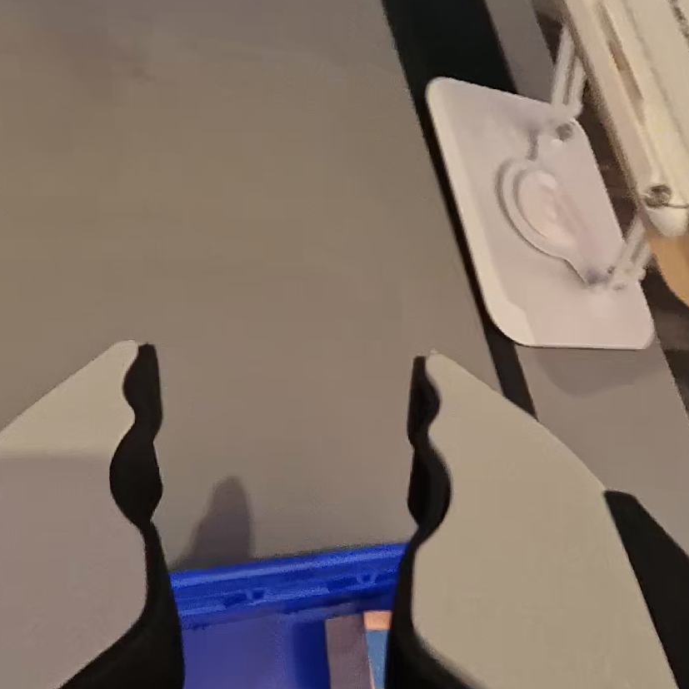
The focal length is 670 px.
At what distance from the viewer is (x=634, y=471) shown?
47.6 cm

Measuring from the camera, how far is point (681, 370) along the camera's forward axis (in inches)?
72.81

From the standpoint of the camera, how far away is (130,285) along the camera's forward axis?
1.138ft

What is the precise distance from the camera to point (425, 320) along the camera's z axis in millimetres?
439

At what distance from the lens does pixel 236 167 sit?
41.6 centimetres

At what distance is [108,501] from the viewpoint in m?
0.083

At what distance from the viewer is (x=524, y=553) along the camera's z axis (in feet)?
0.267

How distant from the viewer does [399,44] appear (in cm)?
54.9

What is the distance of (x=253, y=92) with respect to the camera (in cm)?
45.0
